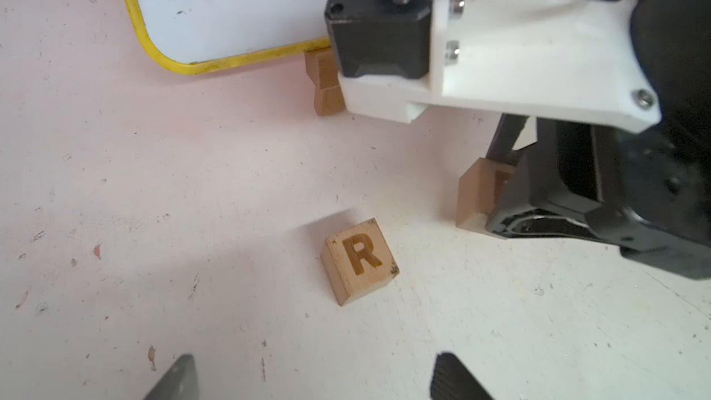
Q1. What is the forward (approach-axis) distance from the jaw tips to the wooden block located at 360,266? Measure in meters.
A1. 0.085

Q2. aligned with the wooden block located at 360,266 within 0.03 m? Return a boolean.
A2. False

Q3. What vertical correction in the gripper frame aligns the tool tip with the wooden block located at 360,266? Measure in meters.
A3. down: 0.041

